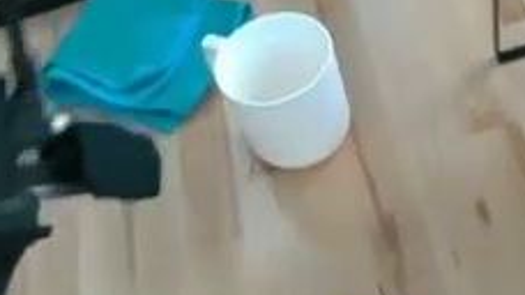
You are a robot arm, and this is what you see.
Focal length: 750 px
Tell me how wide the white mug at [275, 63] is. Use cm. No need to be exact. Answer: About 8 cm across.
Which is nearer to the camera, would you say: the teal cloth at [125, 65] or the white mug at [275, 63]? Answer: I'd say the white mug.
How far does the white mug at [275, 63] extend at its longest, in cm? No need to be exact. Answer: I'd guess 11 cm.
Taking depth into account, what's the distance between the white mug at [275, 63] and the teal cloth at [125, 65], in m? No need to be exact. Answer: approx 0.18 m
